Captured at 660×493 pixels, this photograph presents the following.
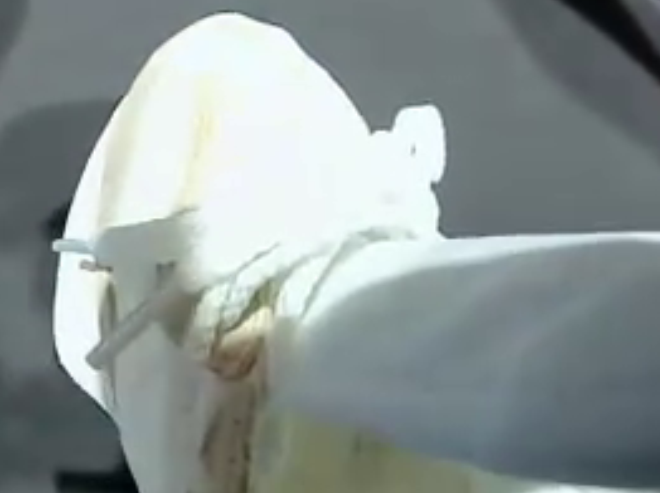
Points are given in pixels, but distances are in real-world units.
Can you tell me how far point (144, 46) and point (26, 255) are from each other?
131mm

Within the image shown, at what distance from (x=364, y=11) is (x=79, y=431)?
0.269 m

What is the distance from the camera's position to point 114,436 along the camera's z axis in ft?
0.636

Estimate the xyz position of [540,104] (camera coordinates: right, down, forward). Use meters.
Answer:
(0.125, -0.087, 0.291)

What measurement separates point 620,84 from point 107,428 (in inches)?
14.53

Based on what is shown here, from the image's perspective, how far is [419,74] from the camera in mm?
282

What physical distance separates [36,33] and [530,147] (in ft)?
0.928

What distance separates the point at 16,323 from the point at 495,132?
0.256 meters

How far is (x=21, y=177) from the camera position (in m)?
0.229

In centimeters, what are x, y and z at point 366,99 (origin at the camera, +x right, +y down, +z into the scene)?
(2.1, -7.6, 27.0)

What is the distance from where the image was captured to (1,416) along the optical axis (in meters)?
0.188

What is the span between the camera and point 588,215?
0.269 metres

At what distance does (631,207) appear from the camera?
278mm

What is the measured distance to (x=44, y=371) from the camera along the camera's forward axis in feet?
0.651

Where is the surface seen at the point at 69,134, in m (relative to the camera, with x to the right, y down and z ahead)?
(-0.125, -0.061, 0.240)

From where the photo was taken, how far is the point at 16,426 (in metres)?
0.188

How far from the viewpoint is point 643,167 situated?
0.958 feet

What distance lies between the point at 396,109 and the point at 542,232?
9.6 cm
